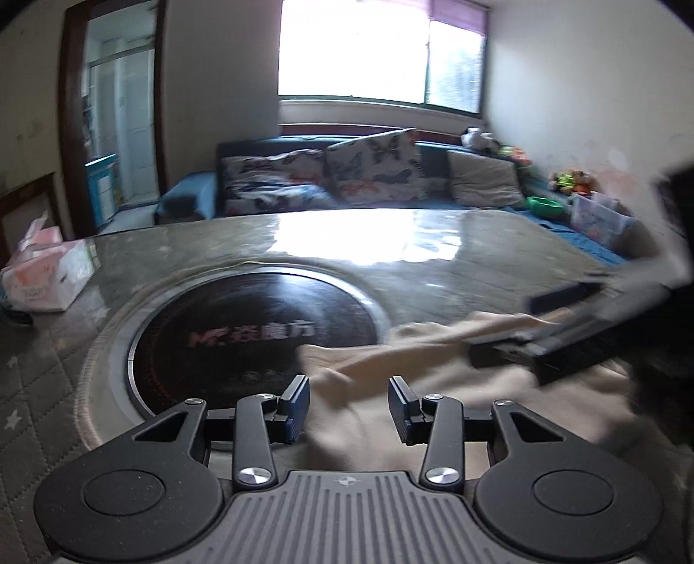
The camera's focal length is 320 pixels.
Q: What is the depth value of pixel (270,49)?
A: 1.51 m
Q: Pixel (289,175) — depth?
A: 1.74 m
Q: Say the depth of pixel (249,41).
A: 1.44 m
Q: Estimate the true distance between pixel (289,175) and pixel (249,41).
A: 0.98 m
